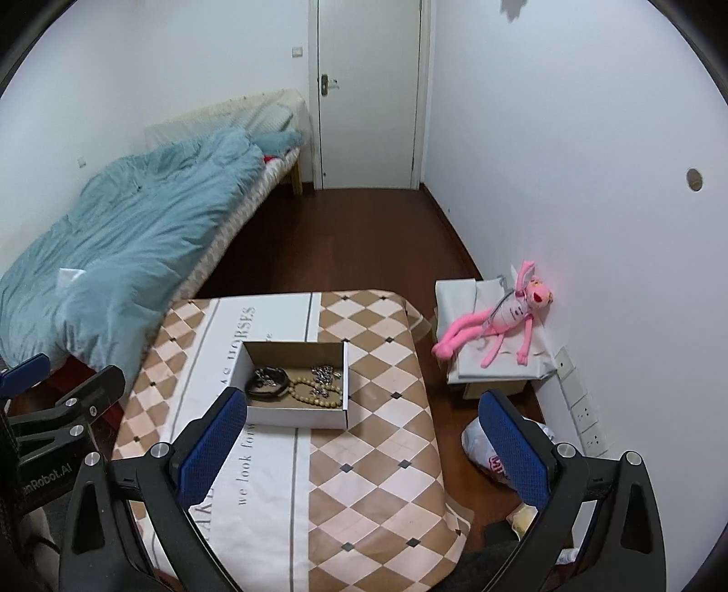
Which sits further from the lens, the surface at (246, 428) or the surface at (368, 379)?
the surface at (368, 379)
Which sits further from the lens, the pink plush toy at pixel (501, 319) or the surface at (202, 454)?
the pink plush toy at pixel (501, 319)
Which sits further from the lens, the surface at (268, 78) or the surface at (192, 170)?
the surface at (268, 78)
